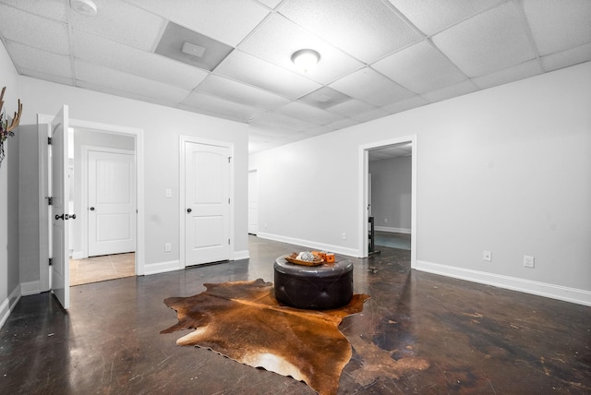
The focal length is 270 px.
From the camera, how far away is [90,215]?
5.14 m

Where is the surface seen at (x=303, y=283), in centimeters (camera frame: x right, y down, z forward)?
(8, 89, 274)

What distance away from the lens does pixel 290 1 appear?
1.98 metres

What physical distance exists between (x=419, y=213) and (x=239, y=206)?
10.2 feet

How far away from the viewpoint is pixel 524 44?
254 centimetres

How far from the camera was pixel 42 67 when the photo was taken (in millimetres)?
2947

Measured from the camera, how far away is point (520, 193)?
3295 millimetres

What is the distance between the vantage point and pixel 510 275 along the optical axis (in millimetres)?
3361

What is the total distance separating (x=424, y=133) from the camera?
418 centimetres

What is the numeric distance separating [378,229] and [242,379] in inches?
347

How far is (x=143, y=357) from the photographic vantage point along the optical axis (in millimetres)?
1899

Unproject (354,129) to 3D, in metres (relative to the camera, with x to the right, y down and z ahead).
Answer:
(1.15, -1.33, 5.24)

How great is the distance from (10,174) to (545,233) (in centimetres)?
597

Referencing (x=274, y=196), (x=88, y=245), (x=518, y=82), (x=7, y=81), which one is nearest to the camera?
(x=7, y=81)

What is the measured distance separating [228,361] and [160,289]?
6.34ft

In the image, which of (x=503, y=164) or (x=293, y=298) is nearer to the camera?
(x=293, y=298)

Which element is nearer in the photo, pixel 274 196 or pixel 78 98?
pixel 78 98

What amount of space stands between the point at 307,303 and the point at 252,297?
71 centimetres

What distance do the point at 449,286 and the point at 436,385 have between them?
214 cm

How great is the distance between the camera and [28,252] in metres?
3.16

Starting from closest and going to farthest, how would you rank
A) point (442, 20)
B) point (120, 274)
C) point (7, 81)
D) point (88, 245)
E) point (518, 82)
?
point (442, 20)
point (7, 81)
point (518, 82)
point (120, 274)
point (88, 245)

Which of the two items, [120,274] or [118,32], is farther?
[120,274]

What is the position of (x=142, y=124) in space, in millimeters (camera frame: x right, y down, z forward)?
(-2280, -1095, 3982)
